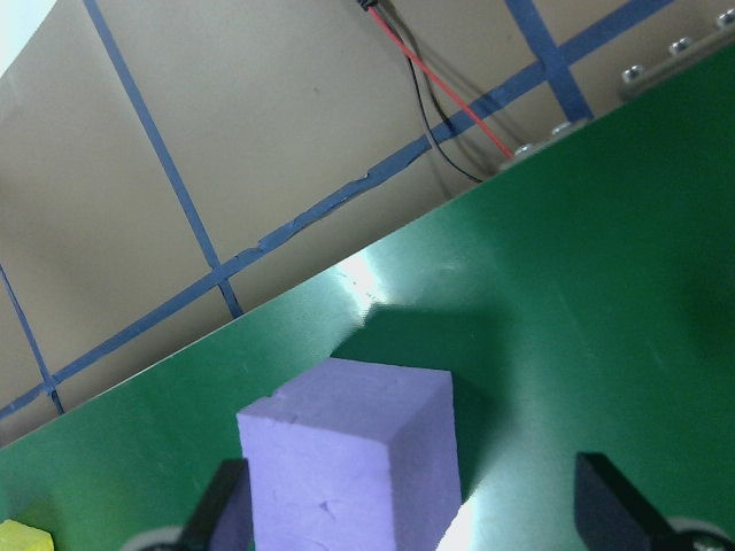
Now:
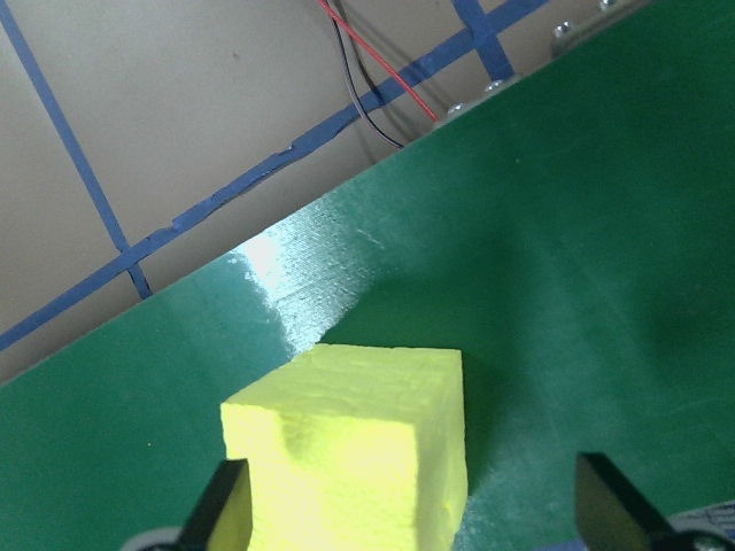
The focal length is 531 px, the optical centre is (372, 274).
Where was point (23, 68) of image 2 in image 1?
[130, 102]
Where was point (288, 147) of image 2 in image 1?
[365, 175]
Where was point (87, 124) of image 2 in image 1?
[185, 153]
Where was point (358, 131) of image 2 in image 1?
[431, 160]
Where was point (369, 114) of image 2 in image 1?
[440, 145]
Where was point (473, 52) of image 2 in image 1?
[545, 83]
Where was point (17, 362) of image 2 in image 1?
[123, 363]
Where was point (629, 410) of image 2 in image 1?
[695, 453]
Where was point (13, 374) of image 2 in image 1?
[119, 374]
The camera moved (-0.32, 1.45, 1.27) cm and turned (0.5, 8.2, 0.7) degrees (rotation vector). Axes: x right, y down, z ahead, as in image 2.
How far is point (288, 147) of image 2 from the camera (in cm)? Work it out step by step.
Match in image 1: (365, 175)
Lens distortion: small
Corrected for the turn = (365, 175) rotated by (-0.5, -8.2, -0.7) degrees = (287, 179)
Parallax in y = 179 - 147 = 32 px
Pixels from centre = 179 - 274 = -95 px
Depth = (focal length * move down - pixels from centre * move ahead) / parallax = (531 * 1.45 - (-95) * 1.27) / 32 = (769.95 - (-120.65)) / 32 = 890.6 / 32 = 27.8 cm
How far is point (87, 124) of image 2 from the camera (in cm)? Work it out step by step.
Match in image 1: (185, 153)
Lens distortion: small
Corrected for the turn = (185, 153) rotated by (-0.5, -8.2, -0.7) degrees = (93, 153)
Parallax in y = 153 - 124 = 29 px
Pixels from centre = 153 - 274 = -121 px
Depth = (focal length * move down - pixels from centre * move ahead) / parallax = (531 * 1.45 - (-121) * 1.27) / 29 = (769.95 - (-153.67)) / 29 = 923.62 / 29 = 31.8 cm
